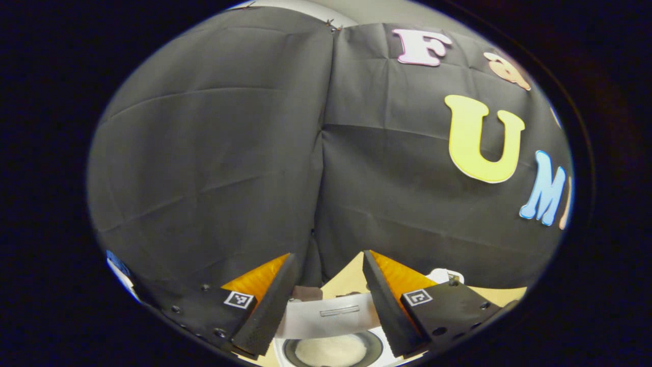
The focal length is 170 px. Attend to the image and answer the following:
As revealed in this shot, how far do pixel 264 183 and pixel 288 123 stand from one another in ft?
0.85

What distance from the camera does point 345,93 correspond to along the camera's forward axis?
52.7cm

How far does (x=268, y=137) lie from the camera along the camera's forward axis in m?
0.51

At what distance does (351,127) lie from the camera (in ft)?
1.86

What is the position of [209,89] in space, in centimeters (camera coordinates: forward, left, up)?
(30.0, 34.5, 32.4)

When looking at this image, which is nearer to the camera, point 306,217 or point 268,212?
point 268,212

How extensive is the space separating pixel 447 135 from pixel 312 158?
20.43 inches

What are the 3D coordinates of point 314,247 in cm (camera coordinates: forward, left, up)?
(89.0, 7.0, -40.4)

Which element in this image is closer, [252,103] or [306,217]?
[252,103]

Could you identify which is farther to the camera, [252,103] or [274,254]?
[274,254]

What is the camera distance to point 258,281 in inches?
3.39

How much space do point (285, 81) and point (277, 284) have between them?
24.56 inches

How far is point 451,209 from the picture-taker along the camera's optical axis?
43.4cm

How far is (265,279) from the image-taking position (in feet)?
0.30

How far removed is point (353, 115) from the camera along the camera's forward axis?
548mm

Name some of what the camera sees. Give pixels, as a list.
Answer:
- inner pot (330, 350)

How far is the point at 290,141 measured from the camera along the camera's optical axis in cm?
56.4

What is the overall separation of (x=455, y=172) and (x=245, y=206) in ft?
2.40
